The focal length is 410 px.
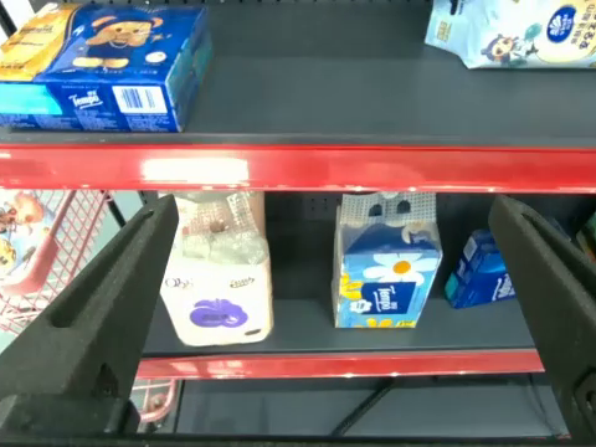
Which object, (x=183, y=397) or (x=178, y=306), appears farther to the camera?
(x=183, y=397)

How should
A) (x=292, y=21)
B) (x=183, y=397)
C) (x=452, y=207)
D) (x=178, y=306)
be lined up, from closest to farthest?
(x=292, y=21) → (x=178, y=306) → (x=452, y=207) → (x=183, y=397)

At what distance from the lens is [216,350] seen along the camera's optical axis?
66.1 centimetres

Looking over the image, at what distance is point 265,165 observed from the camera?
0.35 meters

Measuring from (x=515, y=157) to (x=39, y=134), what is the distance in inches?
15.99

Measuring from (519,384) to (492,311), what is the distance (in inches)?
17.00

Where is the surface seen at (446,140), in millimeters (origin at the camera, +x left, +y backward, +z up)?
(-125, -347, 70)

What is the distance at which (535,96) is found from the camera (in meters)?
0.40

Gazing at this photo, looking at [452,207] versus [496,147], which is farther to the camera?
[452,207]

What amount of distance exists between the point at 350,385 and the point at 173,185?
81.7 cm

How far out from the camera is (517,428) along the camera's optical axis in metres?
0.94

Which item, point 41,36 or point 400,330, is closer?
point 41,36

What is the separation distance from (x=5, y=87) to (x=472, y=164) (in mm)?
387

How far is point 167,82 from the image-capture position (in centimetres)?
31.7

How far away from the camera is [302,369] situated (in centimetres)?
66.2

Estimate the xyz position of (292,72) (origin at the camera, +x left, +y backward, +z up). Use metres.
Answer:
(0.006, -0.426, 0.156)

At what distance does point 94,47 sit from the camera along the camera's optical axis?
350 millimetres

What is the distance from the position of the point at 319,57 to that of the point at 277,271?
0.42m

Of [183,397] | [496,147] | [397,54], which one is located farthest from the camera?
[183,397]

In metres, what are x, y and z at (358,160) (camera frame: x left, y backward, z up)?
(-0.050, -0.346, 0.053)

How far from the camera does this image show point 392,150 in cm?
34.3

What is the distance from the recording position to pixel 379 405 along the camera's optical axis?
976 mm

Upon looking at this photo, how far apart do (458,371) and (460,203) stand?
1.055 feet
